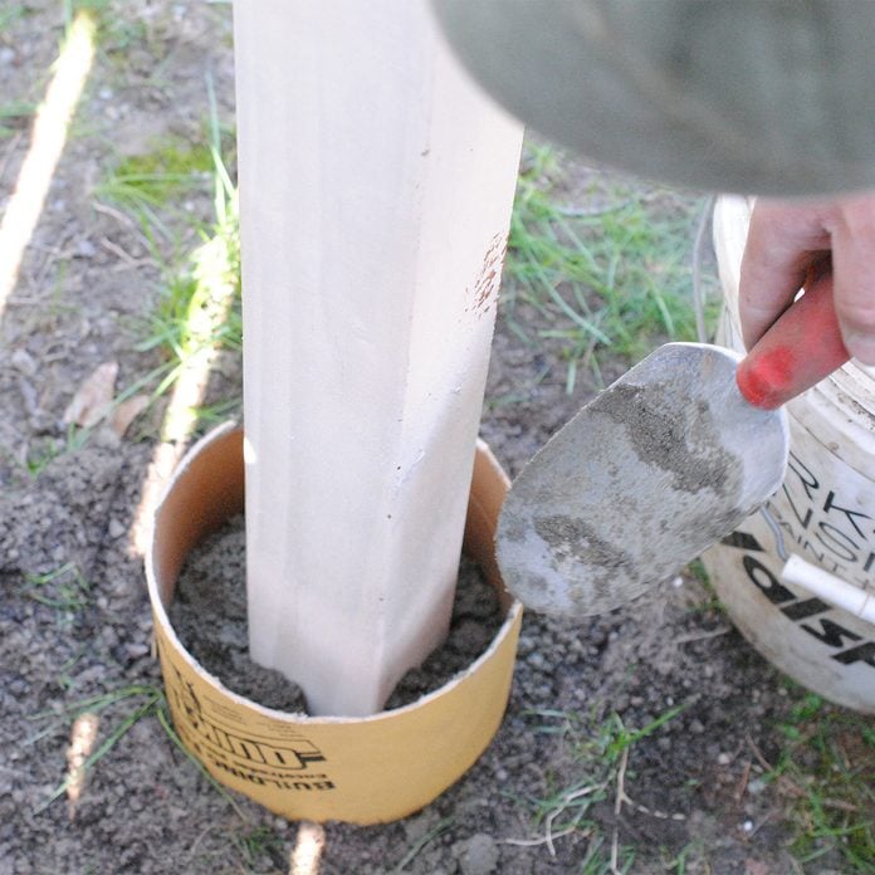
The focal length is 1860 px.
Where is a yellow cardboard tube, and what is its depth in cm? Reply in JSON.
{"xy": [323, 744], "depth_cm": 97.8}
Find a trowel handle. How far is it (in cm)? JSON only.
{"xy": [795, 350], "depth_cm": 84.5}
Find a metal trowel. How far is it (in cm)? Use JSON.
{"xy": [660, 465], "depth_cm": 92.5}
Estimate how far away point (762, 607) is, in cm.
115.1
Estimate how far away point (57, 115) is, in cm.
137.3
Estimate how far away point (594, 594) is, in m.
0.938
